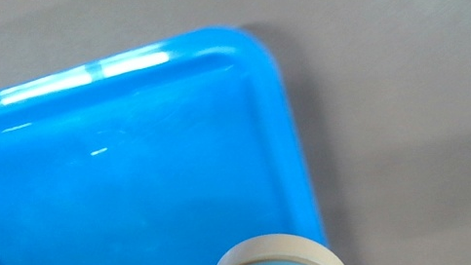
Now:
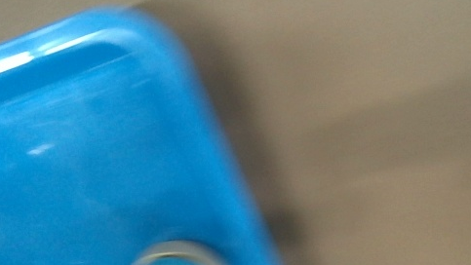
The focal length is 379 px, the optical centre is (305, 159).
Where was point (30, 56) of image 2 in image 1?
[158, 59]
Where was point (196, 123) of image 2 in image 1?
[286, 128]
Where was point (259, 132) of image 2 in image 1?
[331, 144]
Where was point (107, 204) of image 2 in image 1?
[187, 195]
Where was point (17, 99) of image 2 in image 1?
[129, 96]
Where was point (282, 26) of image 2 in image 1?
[364, 55]
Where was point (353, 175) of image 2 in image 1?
[410, 192]
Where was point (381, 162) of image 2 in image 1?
[437, 182]
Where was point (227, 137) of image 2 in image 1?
[302, 146]
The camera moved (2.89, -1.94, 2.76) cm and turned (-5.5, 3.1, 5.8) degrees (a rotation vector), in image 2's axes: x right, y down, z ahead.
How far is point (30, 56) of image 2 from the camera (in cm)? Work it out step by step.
Match in image 1: (158, 59)
Lens distortion: small
With the camera's turn undone = (158, 59) rotated by (5.5, -3.1, -5.8) degrees = (117, 34)
Disparity in x = 117 − 30 = 87 px
Pixels from centre = 117 − 305 = -188 px
Depth = (focal length × move right − pixels from centre × move ahead) ÷ disparity = (379 × 2.89 − (-188) × 2.76) ÷ 87 = (1095.31 − (-518.88)) ÷ 87 = 1614.19 ÷ 87 = 18.6 cm
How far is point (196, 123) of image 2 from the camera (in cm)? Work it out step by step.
Match in image 1: (286, 128)
Lens distortion: small
With the camera's turn undone = (286, 128) rotated by (5.5, -3.1, -5.8) degrees = (260, 94)
Disparity in x = 260 − 196 = 64 px
Pixels from centre = 260 − 305 = -45 px
Depth = (focal length × move right − pixels from centre × move ahead) ÷ disparity = (379 × 2.89 − (-45) × 2.76) ÷ 64 = (1095.31 − (-124.2)) ÷ 64 = 1219.51 ÷ 64 = 19.1 cm
